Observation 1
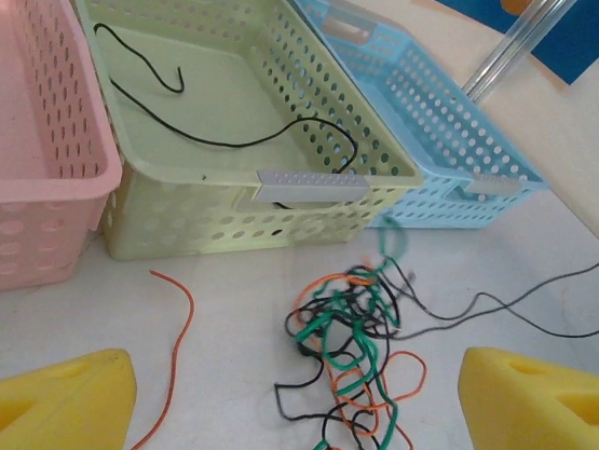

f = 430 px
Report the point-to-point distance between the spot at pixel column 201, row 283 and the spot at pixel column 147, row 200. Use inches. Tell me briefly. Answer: Roughly 3.0 inches.
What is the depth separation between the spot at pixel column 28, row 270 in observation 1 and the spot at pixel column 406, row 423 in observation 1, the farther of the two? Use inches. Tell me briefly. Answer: The gap is 2.8 inches.
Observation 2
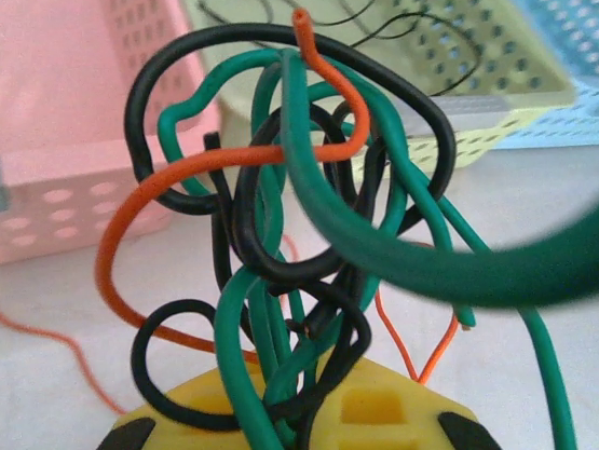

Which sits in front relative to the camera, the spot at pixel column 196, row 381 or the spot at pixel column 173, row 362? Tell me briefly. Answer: Looks like the spot at pixel column 196, row 381.
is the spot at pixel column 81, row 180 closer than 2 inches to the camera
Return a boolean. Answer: false
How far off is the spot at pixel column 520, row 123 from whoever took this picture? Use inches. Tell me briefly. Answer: Estimated at 9.8 inches.
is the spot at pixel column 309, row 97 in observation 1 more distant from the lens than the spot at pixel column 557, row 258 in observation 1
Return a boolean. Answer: false
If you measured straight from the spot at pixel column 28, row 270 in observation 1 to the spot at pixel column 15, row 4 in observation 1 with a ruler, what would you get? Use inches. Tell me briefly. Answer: Close to 9.7 inches.
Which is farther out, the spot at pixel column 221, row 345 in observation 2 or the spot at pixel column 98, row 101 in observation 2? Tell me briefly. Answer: The spot at pixel column 98, row 101 in observation 2, it's more distant.
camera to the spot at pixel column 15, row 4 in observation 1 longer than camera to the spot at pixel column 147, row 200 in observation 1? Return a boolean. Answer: true
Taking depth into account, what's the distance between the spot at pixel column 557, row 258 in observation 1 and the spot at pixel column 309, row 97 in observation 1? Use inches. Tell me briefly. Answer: Approximately 14.7 inches.
